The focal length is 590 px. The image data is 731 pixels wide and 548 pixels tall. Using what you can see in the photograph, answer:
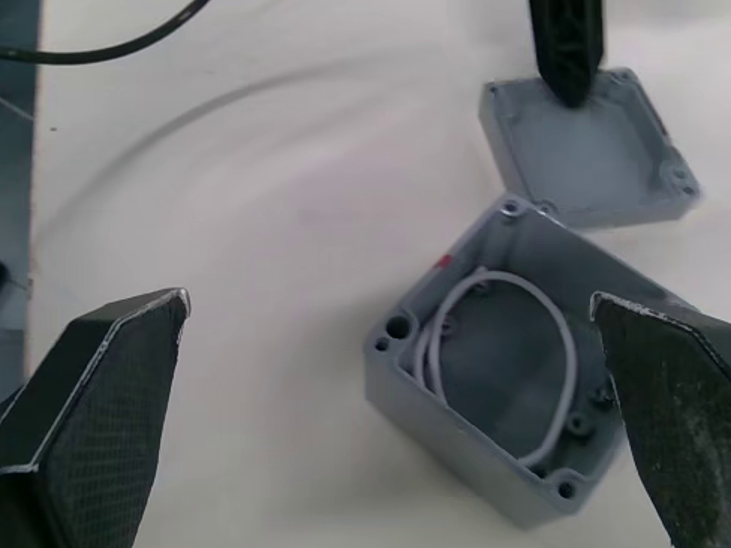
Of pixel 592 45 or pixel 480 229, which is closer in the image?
pixel 480 229

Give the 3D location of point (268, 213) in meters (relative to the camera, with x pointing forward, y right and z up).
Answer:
(0.245, -0.041, 0.025)

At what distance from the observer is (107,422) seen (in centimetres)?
7.0

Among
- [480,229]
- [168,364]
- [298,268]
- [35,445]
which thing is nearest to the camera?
[35,445]

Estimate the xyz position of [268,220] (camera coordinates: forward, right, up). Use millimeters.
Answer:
(243, -40, 22)

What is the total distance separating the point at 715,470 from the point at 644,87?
0.836ft

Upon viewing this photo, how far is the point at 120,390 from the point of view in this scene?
0.241 ft

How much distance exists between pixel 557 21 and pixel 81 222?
212 mm

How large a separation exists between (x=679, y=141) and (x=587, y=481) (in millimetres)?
184

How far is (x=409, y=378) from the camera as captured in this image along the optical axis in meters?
0.157

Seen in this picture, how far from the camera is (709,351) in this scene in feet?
0.242

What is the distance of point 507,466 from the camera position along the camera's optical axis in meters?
0.146

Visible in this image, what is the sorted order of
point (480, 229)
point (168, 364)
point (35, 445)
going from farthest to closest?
point (480, 229)
point (168, 364)
point (35, 445)

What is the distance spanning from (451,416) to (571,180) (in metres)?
0.134

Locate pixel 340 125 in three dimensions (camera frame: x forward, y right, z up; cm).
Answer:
(27.0, -1.2, 6.9)

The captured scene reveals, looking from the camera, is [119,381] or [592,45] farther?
[592,45]

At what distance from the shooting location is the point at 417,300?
16.9 centimetres

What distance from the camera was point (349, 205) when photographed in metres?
0.247

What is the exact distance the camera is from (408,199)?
248 mm

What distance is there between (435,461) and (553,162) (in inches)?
5.28

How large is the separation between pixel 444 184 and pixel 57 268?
0.164 metres

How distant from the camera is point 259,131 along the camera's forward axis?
270 mm
